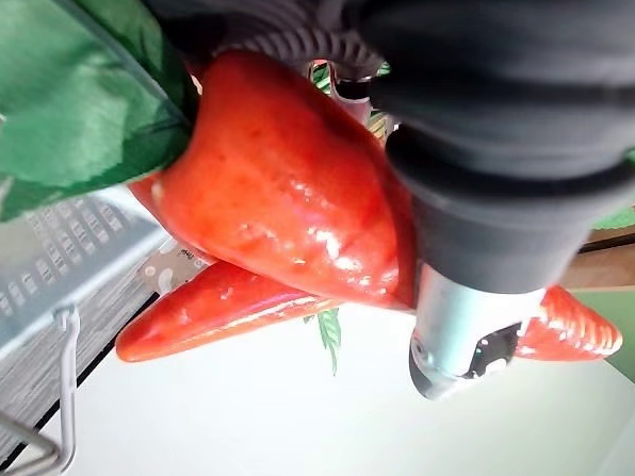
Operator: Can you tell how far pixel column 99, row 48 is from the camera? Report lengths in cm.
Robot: 6.3 centimeters
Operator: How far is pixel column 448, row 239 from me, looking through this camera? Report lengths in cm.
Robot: 7.3 centimeters
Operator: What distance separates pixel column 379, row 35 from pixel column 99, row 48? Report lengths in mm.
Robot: 53 millimeters
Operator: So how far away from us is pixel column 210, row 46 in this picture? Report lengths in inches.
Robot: 3.3 inches
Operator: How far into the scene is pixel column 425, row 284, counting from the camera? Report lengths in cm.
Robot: 9.0 centimeters
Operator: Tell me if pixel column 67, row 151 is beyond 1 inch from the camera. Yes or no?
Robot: yes
